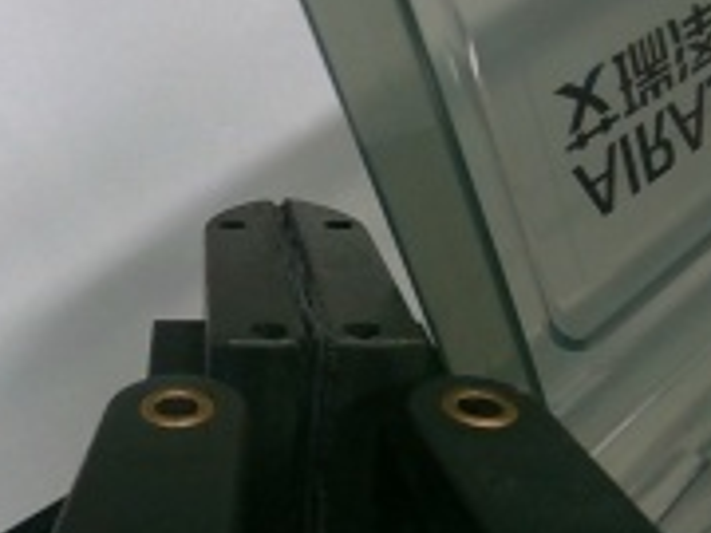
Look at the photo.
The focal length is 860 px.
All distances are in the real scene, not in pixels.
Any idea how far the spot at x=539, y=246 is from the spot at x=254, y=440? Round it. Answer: Around 5cm.
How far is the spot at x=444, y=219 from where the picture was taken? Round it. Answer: Maybe 11cm.
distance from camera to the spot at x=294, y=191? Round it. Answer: I'd estimate 14cm.
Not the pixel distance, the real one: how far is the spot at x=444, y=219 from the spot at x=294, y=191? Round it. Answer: Around 4cm.
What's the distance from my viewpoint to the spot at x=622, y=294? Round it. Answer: The spot at x=622, y=294 sits about 12cm away.
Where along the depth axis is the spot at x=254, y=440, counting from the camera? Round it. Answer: 8cm.
